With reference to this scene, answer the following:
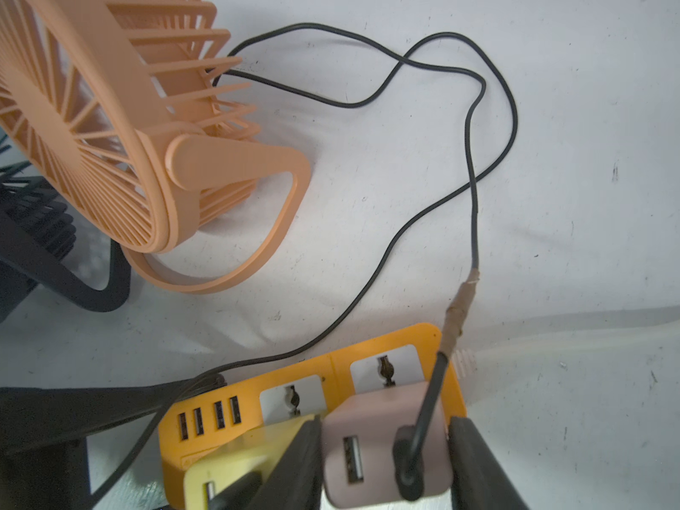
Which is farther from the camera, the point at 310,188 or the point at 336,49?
the point at 336,49

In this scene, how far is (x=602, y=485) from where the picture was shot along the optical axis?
0.14m

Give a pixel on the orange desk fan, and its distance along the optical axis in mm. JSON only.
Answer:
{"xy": [94, 123], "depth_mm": 128}

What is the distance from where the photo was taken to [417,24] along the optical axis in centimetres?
22.9

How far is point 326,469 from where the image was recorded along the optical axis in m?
0.08

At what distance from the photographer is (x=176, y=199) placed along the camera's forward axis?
0.429ft

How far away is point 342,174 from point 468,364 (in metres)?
0.15

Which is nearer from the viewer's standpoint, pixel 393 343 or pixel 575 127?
pixel 393 343

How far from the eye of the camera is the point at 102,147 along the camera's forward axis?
135 millimetres

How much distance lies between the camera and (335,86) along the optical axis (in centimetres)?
23.4

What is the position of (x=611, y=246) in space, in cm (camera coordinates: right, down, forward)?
(16.5, -0.5, 16.0)

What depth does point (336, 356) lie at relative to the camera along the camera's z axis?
0.15m

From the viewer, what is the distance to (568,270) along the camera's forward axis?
0.16 m

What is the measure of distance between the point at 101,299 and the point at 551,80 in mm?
342

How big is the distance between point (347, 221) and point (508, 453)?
0.16m

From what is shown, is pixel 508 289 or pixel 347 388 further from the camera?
pixel 508 289

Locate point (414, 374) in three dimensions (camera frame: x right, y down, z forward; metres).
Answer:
(0.038, 0.056, 0.138)

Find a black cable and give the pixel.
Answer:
(472, 199)

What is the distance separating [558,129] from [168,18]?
23.0cm

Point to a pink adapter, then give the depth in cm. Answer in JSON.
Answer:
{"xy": [381, 455], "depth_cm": 7.7}
